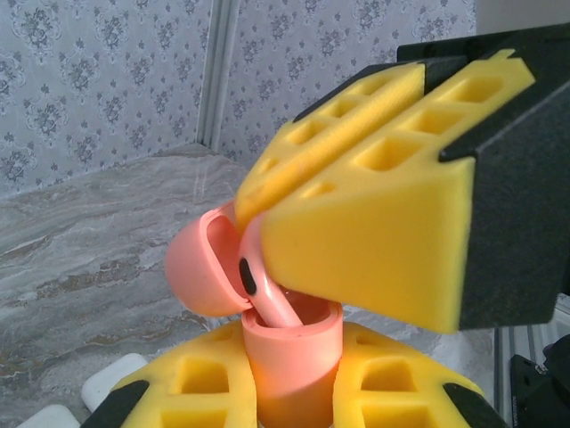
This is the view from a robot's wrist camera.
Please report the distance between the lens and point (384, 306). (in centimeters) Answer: 7 centimeters
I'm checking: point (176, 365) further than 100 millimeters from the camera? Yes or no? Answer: no
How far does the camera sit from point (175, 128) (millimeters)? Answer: 798 millimeters
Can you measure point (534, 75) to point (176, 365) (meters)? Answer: 0.08 meters
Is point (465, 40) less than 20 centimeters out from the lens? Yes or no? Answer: yes
